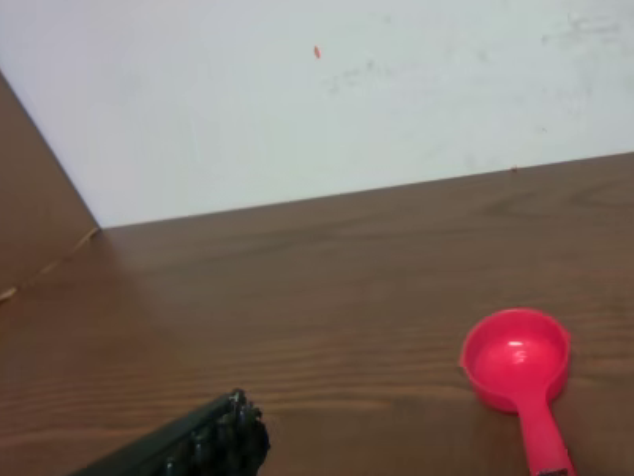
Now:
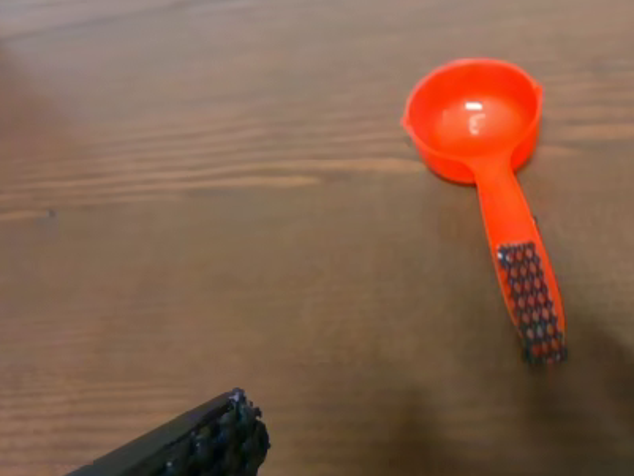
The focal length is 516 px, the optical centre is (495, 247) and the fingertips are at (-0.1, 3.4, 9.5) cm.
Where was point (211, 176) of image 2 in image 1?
[299, 398]
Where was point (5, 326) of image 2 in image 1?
out of view
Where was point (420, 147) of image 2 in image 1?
[473, 383]
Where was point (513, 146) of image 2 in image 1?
[547, 383]
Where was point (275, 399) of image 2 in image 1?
out of view
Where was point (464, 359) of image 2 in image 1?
out of view
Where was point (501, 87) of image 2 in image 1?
[537, 333]
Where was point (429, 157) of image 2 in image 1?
[480, 391]
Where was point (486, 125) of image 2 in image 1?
[526, 362]
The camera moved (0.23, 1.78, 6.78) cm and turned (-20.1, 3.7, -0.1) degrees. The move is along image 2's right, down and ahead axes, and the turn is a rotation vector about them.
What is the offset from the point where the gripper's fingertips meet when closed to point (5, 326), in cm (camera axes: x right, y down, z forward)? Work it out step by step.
Same point in image 1: out of view, so can't triangulate
Depth by eye ~ 22.9 cm
Right of the camera ~ -22.1 cm
Down from the camera ~ 3.6 cm
Offset = (right, down, depth) - fingertips = (-22.1, 3.6, 22.9) - (-0.1, 3.4, 9.5) = (-22.0, 0.2, 13.4) cm
Between the fingers? no
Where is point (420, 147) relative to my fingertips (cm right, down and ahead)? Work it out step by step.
Same point in image 1: (473, 383)
Lens distortion: small
Corrected for the turn = (473, 383) rotated by (20.1, -3.7, 0.1) degrees = (440, 199)
Shift in y = 199 - 147 = 52 px
Pixels from centre = 199 - 247 = -48 px
Depth = (focal length * move down - pixels from centre * move ahead) / shift = (516 * 1.78 - (-48) * 6.78) / 52 = (918.48 - (-325.44)) / 52 = 1243.92 / 52 = 23.9 cm
Right of the camera = (x - centre x) * depth / focal length = (420 - 495) * 23.9 / 516 = -3.5 cm
Down from the camera = (y - centre y) * depth / focal length = (147 - 247) * 23.9 / 516 = -4.6 cm
Offset = (right, down, depth) - fingertips = (-3.5, -4.6, 23.9) - (-0.1, 3.4, 9.5) = (-3.4, -8.0, 14.4) cm
Between the fingers? no
